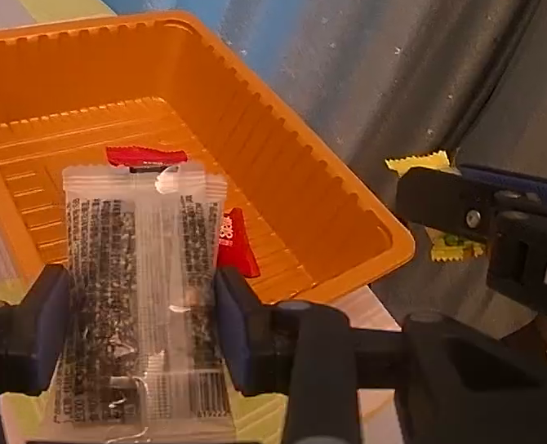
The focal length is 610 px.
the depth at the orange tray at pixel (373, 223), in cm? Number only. 36.6
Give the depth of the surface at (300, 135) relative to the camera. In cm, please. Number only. 39.7
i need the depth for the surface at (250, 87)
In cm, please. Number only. 42.0
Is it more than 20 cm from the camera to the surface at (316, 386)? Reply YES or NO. NO.
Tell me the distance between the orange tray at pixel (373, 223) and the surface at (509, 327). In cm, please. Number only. 112.1
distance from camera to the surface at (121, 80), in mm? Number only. 447
